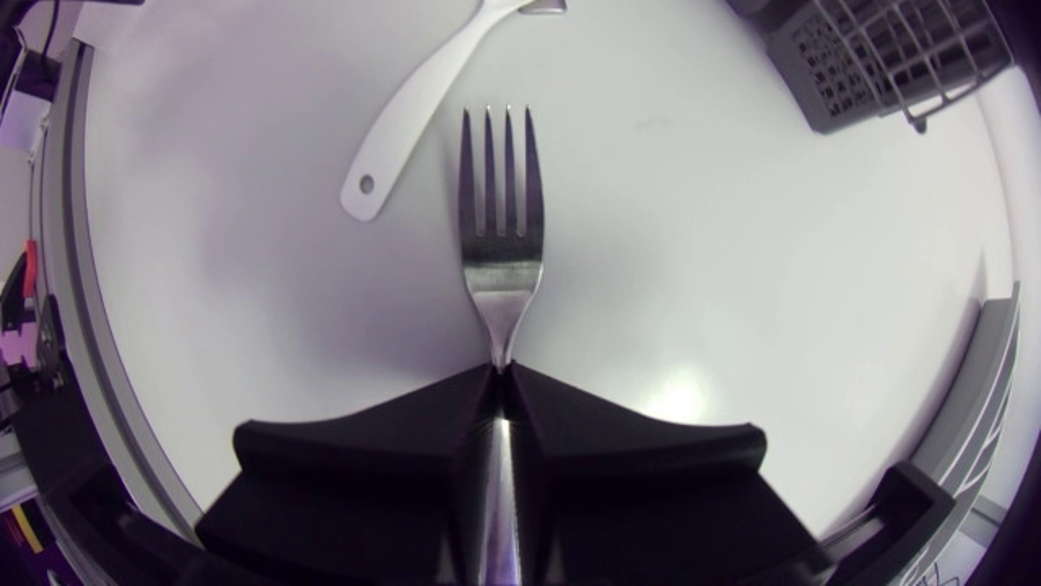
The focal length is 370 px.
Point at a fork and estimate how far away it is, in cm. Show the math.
Location: (500, 244)
Edges: (461, 239), (542, 239)
Span in pixels = 542 - 461 = 81 px
True span ≈ 2.5 cm
Depth = focal length × true span / span in pixels = 370 × 2.5 / 81 = 11.4 cm
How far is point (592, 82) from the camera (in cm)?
11.3
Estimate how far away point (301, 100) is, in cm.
11.5
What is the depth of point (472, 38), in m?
0.107
